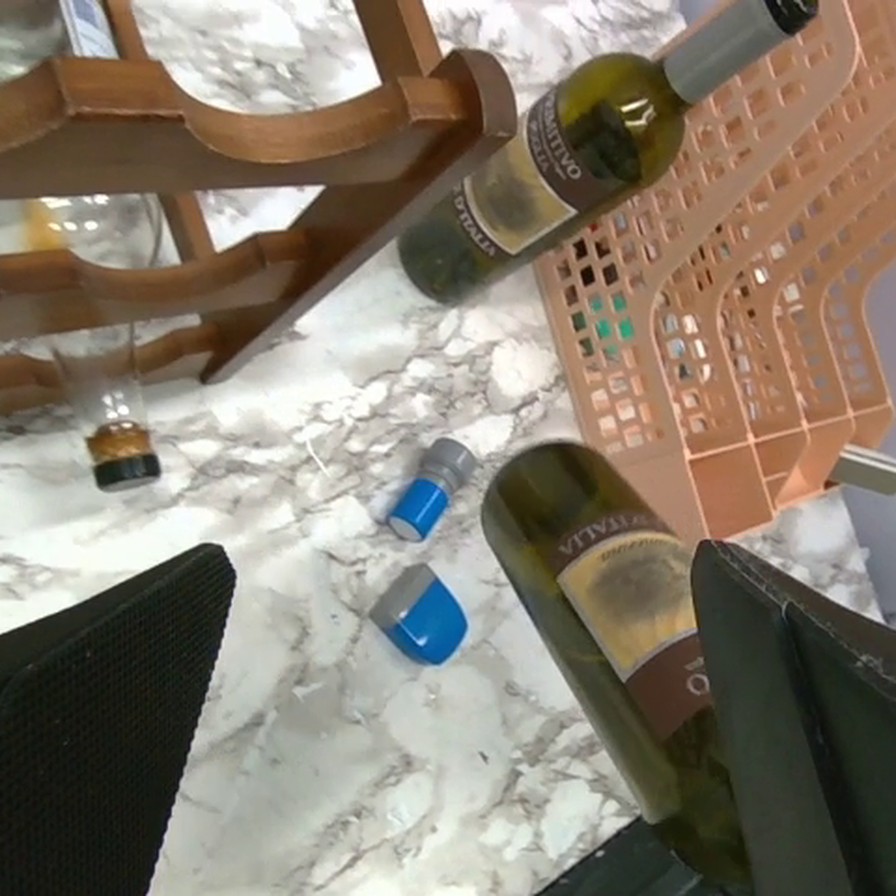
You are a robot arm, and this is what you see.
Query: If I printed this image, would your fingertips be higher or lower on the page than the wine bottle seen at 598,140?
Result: Lower.
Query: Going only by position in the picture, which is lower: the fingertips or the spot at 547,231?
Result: The fingertips.
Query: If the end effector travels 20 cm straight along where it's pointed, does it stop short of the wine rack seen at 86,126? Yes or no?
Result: No.
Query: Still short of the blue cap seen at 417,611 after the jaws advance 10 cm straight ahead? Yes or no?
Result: Yes.
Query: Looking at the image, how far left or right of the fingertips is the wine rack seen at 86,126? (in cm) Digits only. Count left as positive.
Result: +8.5
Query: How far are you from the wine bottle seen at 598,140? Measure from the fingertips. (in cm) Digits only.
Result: 33.3
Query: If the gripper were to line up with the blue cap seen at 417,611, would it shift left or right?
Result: left
